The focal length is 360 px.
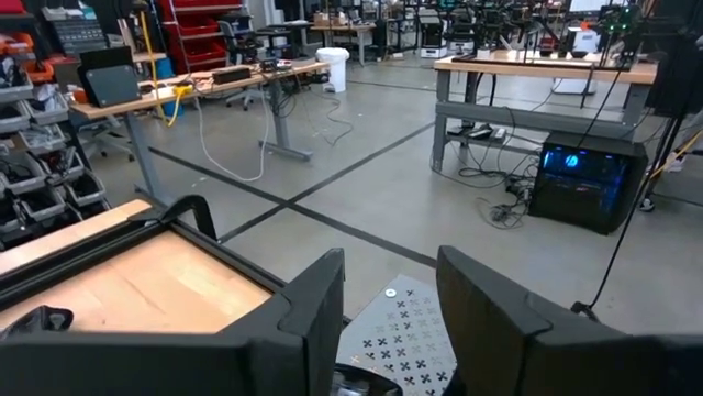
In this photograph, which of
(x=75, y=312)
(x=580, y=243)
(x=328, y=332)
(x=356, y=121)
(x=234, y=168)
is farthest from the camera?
(x=356, y=121)

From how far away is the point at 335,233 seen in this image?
2.20 m

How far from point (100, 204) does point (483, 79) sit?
3057mm

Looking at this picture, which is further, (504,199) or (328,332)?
(504,199)

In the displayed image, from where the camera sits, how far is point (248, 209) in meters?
2.52

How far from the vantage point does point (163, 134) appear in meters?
4.17

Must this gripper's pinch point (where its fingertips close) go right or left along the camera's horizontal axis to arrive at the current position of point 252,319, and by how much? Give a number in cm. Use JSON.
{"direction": "left", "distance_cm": 2.9}

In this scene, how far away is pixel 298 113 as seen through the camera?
456.1cm

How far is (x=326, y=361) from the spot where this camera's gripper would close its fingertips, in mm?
39

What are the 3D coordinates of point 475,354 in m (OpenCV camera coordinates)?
(0.027, 0.034, 0.079)

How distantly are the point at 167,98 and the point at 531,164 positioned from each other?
258.7 cm

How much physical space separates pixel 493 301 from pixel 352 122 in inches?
164.86

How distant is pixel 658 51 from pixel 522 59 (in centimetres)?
70.5

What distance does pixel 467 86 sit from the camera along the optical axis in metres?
2.90

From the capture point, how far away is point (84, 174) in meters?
2.06

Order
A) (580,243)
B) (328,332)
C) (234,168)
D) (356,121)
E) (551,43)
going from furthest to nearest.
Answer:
(356,121)
(234,168)
(551,43)
(580,243)
(328,332)

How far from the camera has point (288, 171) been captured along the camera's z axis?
10.092ft

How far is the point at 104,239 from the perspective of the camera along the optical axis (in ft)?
2.18

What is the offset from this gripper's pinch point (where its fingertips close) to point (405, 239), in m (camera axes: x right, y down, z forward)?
(0.295, 0.205, 1.986)

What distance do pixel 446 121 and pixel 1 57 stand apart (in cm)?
262.2

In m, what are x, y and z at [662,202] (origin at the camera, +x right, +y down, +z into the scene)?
(1.954, 0.012, 2.230)

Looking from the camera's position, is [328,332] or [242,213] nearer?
[328,332]

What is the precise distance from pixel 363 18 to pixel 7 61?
559.6 centimetres

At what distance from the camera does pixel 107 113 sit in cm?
200.7

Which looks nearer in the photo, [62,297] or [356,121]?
[62,297]

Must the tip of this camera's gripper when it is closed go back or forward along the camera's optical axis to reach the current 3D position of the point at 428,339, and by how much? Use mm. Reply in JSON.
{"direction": "forward", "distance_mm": 156}

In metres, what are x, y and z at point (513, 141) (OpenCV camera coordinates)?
(1.192, -0.445, 2.649)
